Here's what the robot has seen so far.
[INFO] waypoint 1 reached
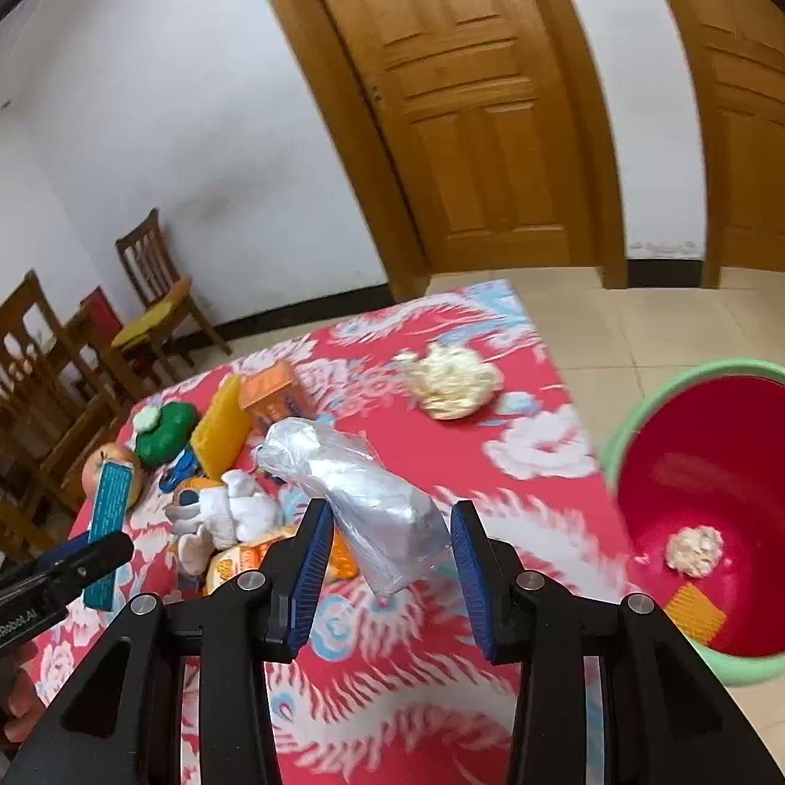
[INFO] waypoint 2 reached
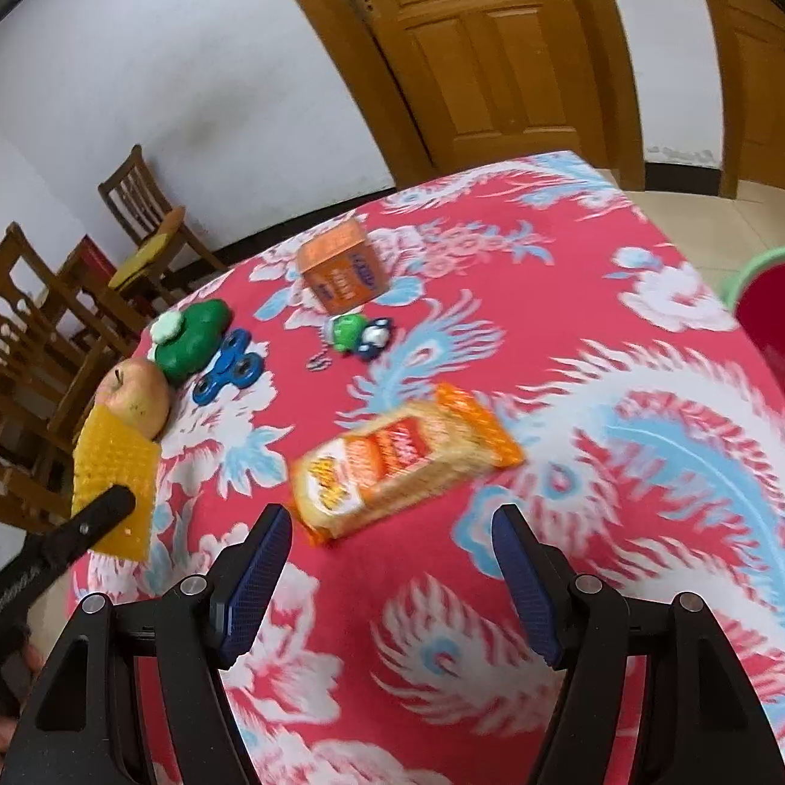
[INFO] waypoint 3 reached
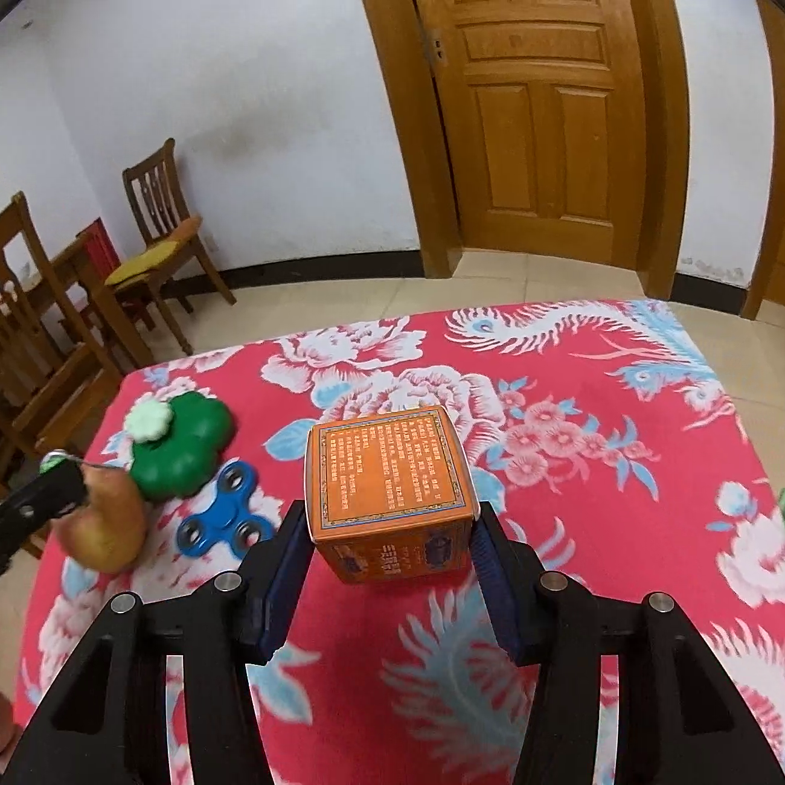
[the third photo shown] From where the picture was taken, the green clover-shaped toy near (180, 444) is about 225 mm away.
